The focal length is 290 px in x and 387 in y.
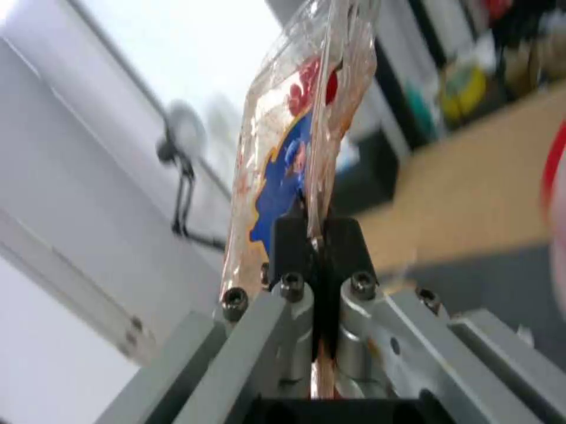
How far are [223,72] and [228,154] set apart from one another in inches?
9.54

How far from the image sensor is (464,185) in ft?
1.765

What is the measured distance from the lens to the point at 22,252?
0.920m

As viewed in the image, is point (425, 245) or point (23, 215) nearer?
point (425, 245)

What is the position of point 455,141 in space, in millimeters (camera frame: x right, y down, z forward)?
(372, -115, 618)

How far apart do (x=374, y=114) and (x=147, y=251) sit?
3.268 feet

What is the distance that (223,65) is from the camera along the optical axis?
2.574 feet

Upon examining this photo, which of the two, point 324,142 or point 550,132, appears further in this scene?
point 550,132

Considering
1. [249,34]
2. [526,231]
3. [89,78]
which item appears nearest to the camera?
[526,231]

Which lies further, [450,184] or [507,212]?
[450,184]

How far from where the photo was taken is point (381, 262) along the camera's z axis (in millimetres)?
586

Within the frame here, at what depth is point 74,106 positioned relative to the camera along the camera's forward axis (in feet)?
3.706

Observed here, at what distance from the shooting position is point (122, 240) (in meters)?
1.162

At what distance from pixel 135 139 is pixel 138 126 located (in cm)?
6.9

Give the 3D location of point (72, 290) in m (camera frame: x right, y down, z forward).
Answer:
(-0.734, 0.205, 0.986)

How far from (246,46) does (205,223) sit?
0.633 m

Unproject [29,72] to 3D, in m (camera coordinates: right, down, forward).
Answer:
(-0.968, -0.397, 1.080)

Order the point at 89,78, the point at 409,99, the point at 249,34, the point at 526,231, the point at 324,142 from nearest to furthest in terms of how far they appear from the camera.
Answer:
the point at 324,142, the point at 526,231, the point at 249,34, the point at 409,99, the point at 89,78

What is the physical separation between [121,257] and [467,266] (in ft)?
3.845

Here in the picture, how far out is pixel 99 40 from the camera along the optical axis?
2.957 feet

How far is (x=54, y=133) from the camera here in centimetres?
108.4

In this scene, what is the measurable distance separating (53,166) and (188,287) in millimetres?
624

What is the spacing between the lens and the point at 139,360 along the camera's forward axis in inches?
41.85
